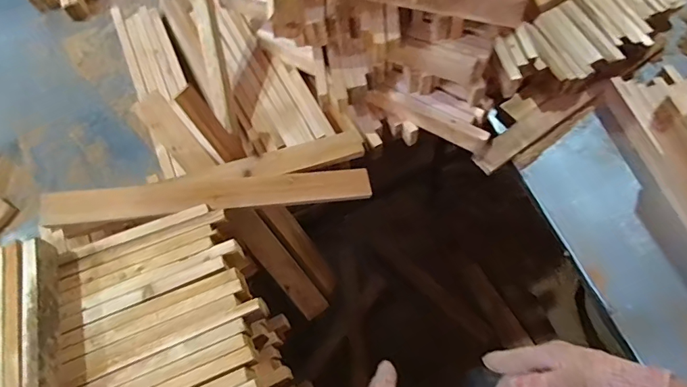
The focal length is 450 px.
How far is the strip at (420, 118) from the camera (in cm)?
80.9
